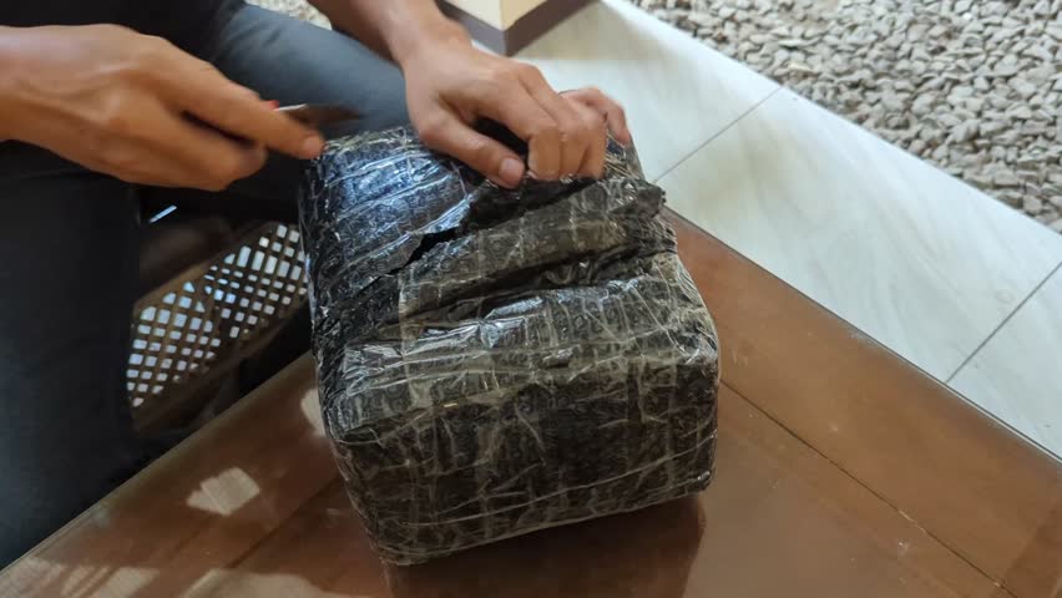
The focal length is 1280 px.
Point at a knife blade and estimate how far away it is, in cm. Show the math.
Location: (319, 113)
Edge pixels: (277, 111), (358, 115)
Apparent size = √((358 - 277)² + (115 - 111)²) = 81 px
Real size ≈ 4.9 cm
Distance = focal length · real size / apparent size = 1280 · 4.9 / 81 = 77.4 cm
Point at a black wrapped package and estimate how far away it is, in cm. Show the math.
Location: (501, 345)
Edge pixels: (303, 203), (703, 487)
Apparent size = √((703 - 303)² + (487 - 203)²) = 491 px
Real size ≈ 27.7 cm
Distance = focal length · real size / apparent size = 1280 · 27.7 / 491 = 72.2 cm
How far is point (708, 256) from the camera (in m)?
0.891
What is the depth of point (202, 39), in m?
0.951
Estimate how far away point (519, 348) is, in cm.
70.0
